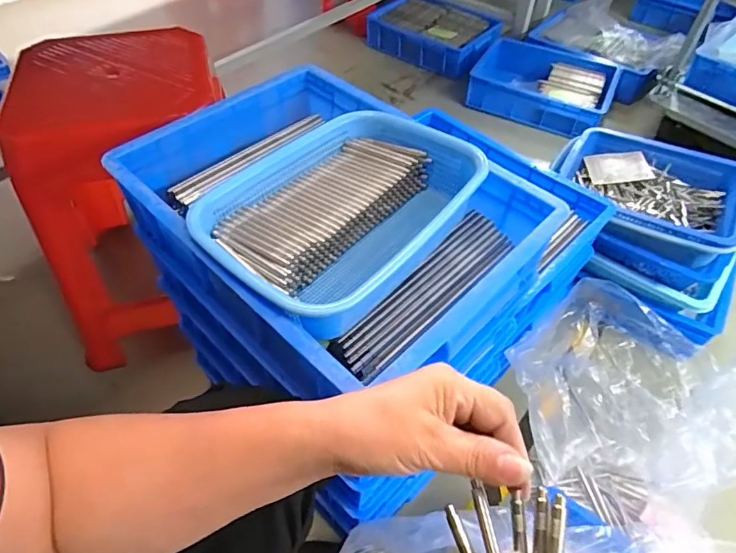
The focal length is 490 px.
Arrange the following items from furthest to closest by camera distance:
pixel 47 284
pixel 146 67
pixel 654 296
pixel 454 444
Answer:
pixel 47 284, pixel 654 296, pixel 146 67, pixel 454 444

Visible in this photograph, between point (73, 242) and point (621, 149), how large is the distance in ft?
3.35

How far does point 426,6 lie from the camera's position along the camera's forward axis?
5.917ft

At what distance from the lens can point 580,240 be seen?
2.520 feet

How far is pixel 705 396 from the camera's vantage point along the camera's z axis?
0.70 metres

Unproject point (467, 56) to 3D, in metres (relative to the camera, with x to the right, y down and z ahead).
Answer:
(0.332, -0.733, 1.615)

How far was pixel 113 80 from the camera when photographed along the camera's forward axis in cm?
71.1

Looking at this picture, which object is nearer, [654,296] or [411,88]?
[654,296]

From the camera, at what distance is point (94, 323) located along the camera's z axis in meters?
0.81

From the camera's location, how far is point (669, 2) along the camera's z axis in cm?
186.1

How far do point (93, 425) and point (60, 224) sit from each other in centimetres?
53.1

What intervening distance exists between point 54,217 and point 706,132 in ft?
4.92

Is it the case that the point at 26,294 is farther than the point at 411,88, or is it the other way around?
the point at 411,88

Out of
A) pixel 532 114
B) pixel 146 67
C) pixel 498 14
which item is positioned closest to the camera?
pixel 146 67

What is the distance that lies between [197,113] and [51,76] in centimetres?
29.7

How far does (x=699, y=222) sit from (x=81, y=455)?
3.329ft

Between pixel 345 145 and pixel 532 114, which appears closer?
pixel 345 145

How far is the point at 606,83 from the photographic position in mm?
1481

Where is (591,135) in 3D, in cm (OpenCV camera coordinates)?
(45.3, -28.8, 99.5)

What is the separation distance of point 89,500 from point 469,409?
236 millimetres

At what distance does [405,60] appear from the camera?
1.73 meters

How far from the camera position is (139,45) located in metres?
0.75

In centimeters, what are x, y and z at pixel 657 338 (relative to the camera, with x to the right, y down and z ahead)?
(54.3, 11.5, 93.1)
